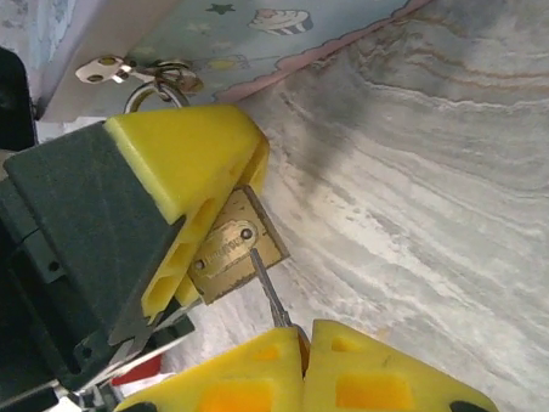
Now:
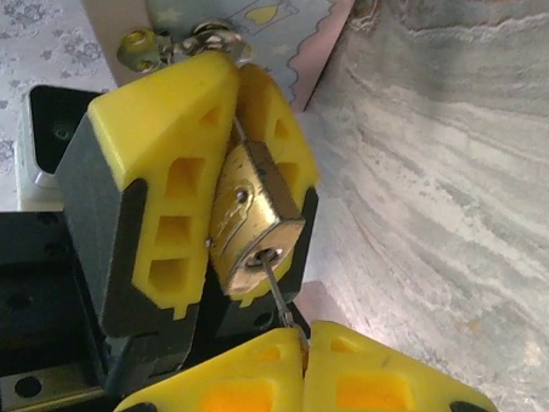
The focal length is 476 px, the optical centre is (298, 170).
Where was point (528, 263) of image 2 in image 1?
[448, 285]
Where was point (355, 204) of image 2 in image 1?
hidden
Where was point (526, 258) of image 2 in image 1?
[446, 281]
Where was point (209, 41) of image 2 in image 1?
moved
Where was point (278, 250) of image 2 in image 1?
moved
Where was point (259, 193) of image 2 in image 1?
moved
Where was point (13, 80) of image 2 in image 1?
out of view
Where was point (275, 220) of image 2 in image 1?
moved
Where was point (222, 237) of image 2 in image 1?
moved
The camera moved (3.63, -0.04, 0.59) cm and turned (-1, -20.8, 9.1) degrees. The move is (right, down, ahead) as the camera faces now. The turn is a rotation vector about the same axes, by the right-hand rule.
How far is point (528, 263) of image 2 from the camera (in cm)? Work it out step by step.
In image 1: (448, 285)
Lens distortion: small
With the camera's turn undone = (448, 285) rotated by (1, 20.8, -9.1) degrees = (693, 254)
Parallax in x = 693 - 528 = 165 px
Pixels from centre = 693 - 298 = 395 px
Depth = (focal length * move right - pixels from centre * move ahead) / parallax = (476 * 3.63 - 395 * 0.59) / 165 = (1727.88 - 233.05) / 165 = 1494.83 / 165 = 9.1 cm
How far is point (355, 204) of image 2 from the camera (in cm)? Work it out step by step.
In image 1: hidden, so can't triangulate
Estimated depth: about 17.9 cm
